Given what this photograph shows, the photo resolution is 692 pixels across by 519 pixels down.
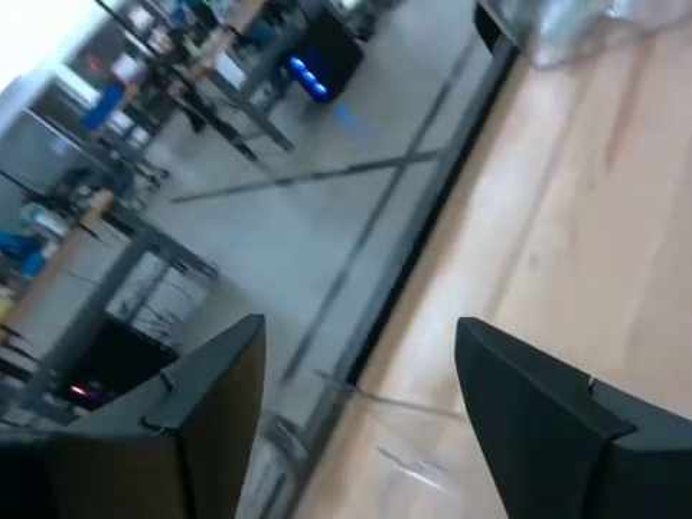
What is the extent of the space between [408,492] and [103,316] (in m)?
2.69

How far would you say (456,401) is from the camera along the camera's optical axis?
320mm

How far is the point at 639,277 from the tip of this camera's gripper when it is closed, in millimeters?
247

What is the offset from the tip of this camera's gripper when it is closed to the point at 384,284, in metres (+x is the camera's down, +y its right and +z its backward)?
(0.003, 0.028, -0.312)

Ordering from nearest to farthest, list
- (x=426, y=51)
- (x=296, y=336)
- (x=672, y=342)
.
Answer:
1. (x=672, y=342)
2. (x=296, y=336)
3. (x=426, y=51)

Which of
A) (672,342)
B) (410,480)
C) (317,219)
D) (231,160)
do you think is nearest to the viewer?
(672,342)

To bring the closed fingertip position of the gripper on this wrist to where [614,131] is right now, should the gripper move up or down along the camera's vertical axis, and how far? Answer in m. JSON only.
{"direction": "up", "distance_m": 0.118}

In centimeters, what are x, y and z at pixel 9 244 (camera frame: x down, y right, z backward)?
(-9.5, -210.7, -279.4)

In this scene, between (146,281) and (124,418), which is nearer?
(124,418)

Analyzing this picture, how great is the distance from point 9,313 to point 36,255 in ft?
1.45

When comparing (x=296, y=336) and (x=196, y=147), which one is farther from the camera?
(x=196, y=147)

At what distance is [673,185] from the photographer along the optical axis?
0.31 m

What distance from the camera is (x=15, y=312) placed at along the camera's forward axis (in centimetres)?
252.8

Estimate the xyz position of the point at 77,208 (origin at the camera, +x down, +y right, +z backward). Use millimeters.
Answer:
(-319, -1677, -2814)

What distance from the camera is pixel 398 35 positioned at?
3.58 m

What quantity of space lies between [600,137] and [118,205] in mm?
2972

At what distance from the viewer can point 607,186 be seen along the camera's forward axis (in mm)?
342

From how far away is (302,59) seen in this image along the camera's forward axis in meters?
3.37

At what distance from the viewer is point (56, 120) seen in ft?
10.87

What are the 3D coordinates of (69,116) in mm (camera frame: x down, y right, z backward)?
(-1069, -2058, -3360)

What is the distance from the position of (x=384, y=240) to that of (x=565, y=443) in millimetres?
2097

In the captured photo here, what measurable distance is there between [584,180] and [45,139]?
3830 mm

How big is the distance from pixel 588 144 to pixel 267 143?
148.40 inches

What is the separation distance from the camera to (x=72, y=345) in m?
2.50

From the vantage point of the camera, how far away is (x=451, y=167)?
1.513ft

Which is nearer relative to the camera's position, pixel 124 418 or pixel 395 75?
pixel 124 418

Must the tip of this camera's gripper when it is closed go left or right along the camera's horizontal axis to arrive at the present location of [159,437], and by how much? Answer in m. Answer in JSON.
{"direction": "left", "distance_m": 0.027}
